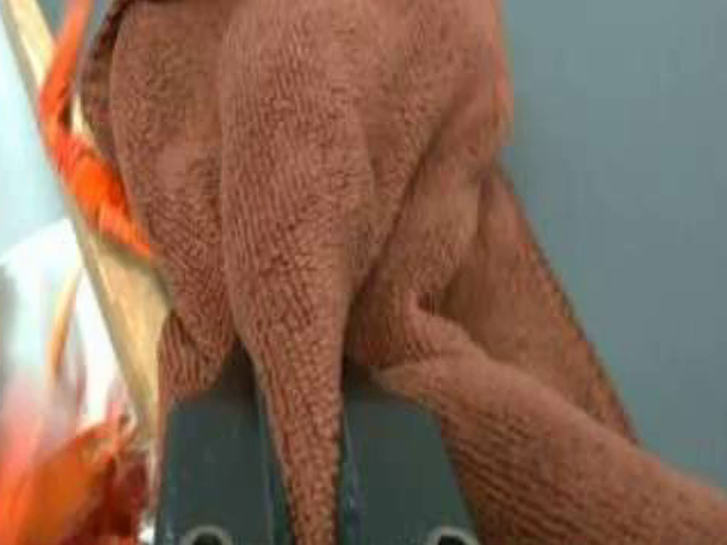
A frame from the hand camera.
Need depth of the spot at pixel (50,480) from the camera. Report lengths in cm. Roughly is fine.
25 cm
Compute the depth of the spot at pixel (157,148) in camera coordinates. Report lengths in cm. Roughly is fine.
16 cm
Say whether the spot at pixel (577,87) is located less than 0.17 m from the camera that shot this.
No
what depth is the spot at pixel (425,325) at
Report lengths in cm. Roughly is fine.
14 cm
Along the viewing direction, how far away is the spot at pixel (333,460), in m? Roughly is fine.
0.11 m
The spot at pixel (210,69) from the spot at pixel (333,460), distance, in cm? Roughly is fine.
8 cm
